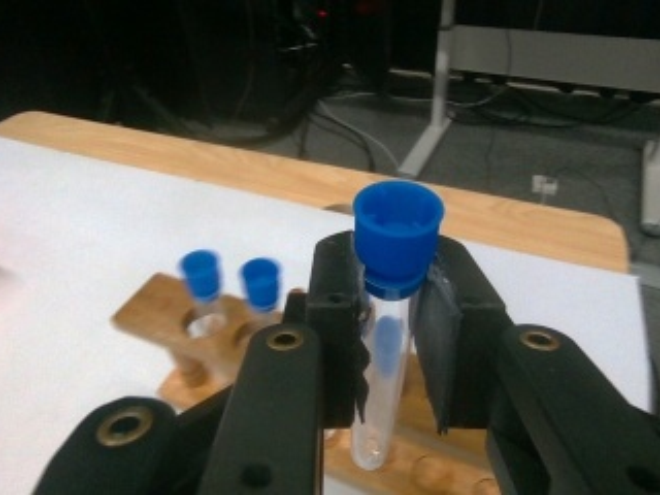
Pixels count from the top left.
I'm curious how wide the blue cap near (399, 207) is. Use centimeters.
About 1.4 cm.

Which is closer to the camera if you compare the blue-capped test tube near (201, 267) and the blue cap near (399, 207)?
The blue cap.

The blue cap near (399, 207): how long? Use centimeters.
About 2.2 cm.

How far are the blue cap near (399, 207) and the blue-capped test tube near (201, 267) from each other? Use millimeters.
About 126 mm.

